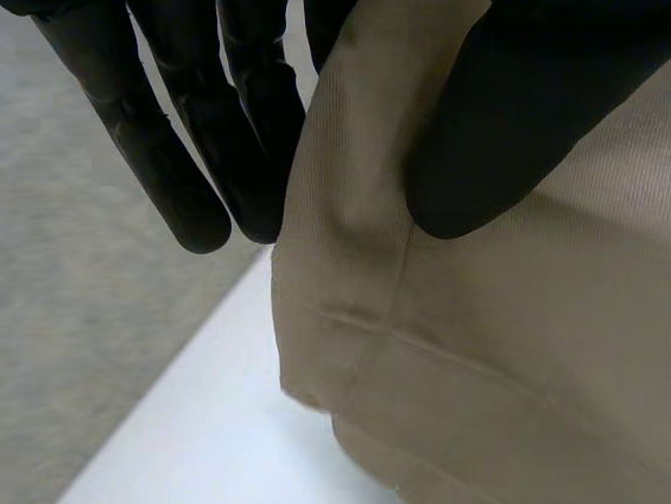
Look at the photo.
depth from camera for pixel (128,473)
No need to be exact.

That's 44 cm.

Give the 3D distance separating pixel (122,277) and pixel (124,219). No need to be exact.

About 6 cm, straight-line.

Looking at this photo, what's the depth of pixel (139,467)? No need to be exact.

The camera is 43 cm from pixel (139,467).

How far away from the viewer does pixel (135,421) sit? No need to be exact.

49 cm or so.

